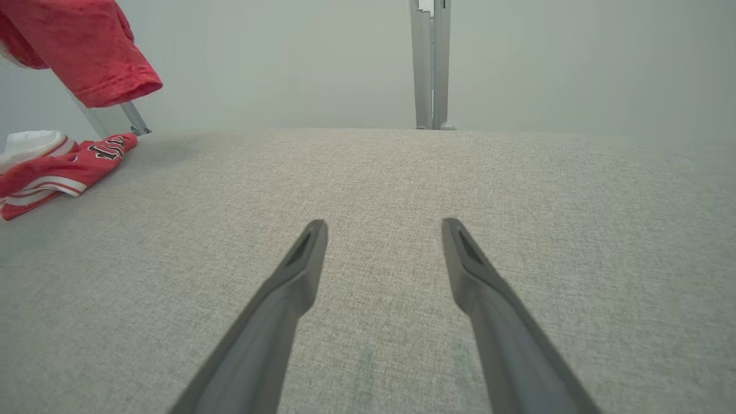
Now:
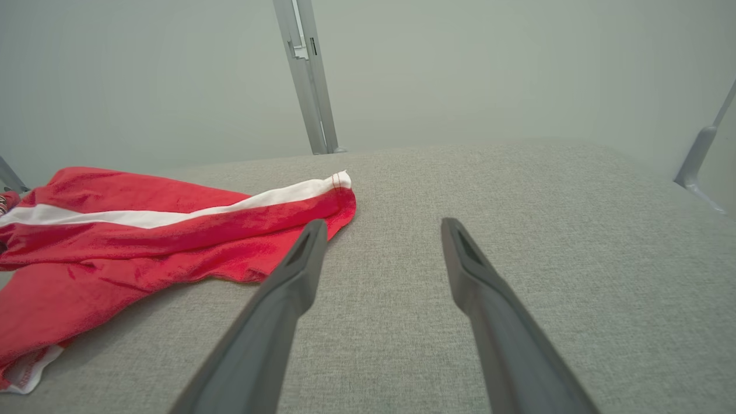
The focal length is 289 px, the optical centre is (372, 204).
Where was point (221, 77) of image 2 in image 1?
[332, 31]
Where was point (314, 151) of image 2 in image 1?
[418, 124]
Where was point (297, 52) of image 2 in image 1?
[422, 3]
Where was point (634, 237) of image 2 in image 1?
out of view
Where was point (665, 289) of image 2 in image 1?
out of view
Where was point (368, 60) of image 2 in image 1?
[509, 17]
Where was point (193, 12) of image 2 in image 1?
out of view
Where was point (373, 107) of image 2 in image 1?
[502, 78]
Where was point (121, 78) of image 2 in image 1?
[234, 27]
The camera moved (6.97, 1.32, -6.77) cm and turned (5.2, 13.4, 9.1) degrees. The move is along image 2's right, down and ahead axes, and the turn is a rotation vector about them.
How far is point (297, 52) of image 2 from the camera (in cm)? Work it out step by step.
Same point in image 1: (422, 3)
Lens distortion: small
Without the rotation = (422, 3) rotated by (-5.2, -13.4, -9.1) degrees = (325, 40)
Disparity in x = 325 - 297 = 28 px
Pixels from centre = 325 - 372 = -47 px
Depth = (focal length * move right - pixels from centre * move ahead) / disparity = (289 * 6.97 - (-47) * (-6.77)) / 28 = (2014.33 - 318.19) / 28 = 1696.14 / 28 = 60.6 cm
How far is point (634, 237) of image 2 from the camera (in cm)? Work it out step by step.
Same point in image 1: out of view, so can't triangulate
Depth by eye: about 23.1 cm
